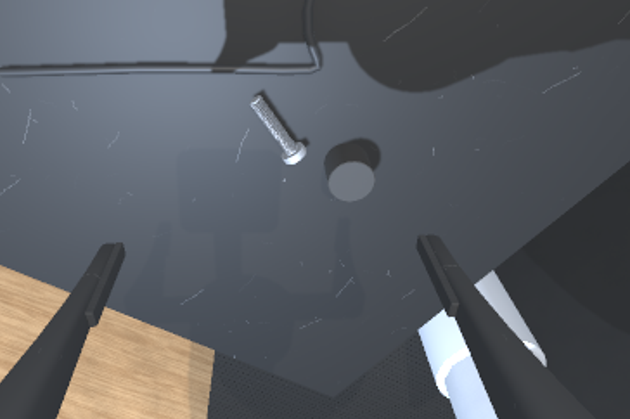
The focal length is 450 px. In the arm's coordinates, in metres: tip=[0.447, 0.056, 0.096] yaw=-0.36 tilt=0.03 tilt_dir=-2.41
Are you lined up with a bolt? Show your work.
Bolt: at (279, 130)
Going straight down, the gripper lands at: (270, 103)
Offset right in the picture ~ 0.006 m
Offset up in the picture ~ -0.012 m
Picture right, in the arm's axes = (cos(yaw), sin(yaw)) = (cos(-0.36), sin(-0.36)) = (0.936, -0.352)
Picture up, in the arm's axes = (-sin(yaw), cos(yaw)) = (0.352, 0.936)
Move = offset right * picture right + offset up * picture up = 0.006 * (0.936, -0.352) + (-0.012) * (0.352, 0.936) = (0.001, -0.013) m
New position = tip + move = (0.447, 0.056) + (0.001, -0.013) = (0.448, 0.043) m
Length of the move = sqrt(0.001**2 + (-0.013)**2) = 0.013 m
Lined up (within 0.02 m)? 0.013 < 0.02, so yes
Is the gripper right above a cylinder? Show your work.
Cylinder: at (348, 172)
Going straight down, the gripper lands at: (270, 103)
Offset right in the picture ~ 0.044 m
Offset up in the picture ~ -0.032 m
Picture right, in the arm's axes = (cos(yaw), sin(yaw)) = (cos(-0.36), sin(-0.36)) = (0.936, -0.352)
Picture up, in the arm's axes = (-sin(yaw), cos(yaw)) = (0.352, 0.936)
Move = offset right * picture right + offset up * picture up = 0.044 * (0.936, -0.352) + (-0.032) * (0.352, 0.936) = (0.030, -0.045) m
New position = tip + move = (0.447, 0.056) + (0.030, -0.045) = (0.477, 0.011) m
Length of the move = sqrt(0.030**2 + (-0.045)**2) = 0.054 m
Lined up (within 0.02 m)? 0.054 >= 0.02, so no
